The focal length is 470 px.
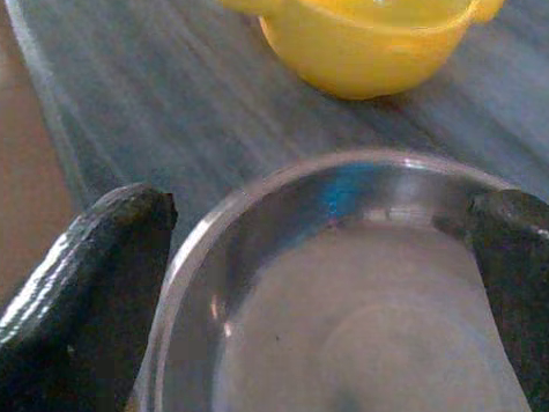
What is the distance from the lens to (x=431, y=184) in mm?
163

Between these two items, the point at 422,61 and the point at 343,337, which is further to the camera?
the point at 422,61

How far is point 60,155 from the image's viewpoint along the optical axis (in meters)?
0.184

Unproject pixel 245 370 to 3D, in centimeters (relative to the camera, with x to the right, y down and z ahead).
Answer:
(-0.8, 4.7, 13.6)

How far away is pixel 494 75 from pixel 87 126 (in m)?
0.206

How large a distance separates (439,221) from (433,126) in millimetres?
66

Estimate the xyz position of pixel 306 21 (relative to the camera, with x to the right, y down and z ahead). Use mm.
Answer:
(14, -79, 194)

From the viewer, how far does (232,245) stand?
0.486 feet

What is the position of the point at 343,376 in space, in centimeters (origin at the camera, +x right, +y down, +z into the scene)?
(2.1, 5.0, 13.8)

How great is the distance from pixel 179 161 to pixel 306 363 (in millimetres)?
92

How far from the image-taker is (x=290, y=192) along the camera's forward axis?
0.510ft

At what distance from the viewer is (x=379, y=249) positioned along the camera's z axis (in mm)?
162

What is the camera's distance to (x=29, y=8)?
0.778 feet

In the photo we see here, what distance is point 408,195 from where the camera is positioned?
16.4 centimetres

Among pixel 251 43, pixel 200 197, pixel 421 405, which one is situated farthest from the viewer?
pixel 251 43

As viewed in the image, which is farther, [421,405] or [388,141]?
[388,141]

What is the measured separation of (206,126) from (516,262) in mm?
146

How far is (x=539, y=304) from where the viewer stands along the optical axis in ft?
0.234

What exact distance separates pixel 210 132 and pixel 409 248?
9.4 centimetres

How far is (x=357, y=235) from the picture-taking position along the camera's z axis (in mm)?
166

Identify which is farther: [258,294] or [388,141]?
[388,141]

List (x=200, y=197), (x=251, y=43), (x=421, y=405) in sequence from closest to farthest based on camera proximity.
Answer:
(x=421, y=405), (x=200, y=197), (x=251, y=43)

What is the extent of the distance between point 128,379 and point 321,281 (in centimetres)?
8.7
